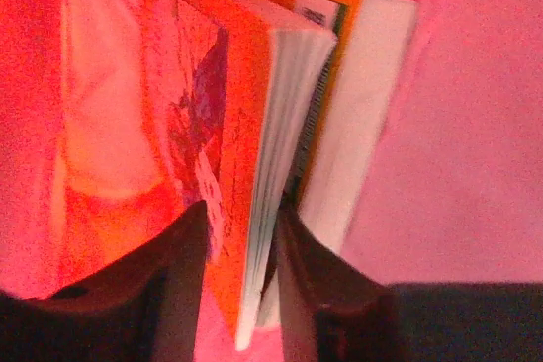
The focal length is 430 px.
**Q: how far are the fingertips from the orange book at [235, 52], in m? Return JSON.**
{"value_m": 0.055}

